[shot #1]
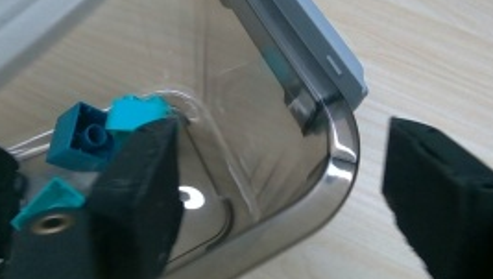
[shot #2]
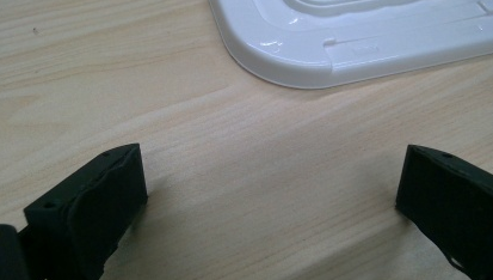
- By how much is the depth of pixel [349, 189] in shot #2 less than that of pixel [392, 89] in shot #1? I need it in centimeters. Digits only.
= 19.8
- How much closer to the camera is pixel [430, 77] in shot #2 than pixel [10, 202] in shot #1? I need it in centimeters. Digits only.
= 9.7
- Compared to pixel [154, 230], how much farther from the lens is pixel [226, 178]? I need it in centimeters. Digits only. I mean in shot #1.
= 17.9
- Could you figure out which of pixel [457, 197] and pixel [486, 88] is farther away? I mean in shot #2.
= pixel [486, 88]
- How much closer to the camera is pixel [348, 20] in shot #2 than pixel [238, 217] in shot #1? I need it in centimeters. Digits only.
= 11.9
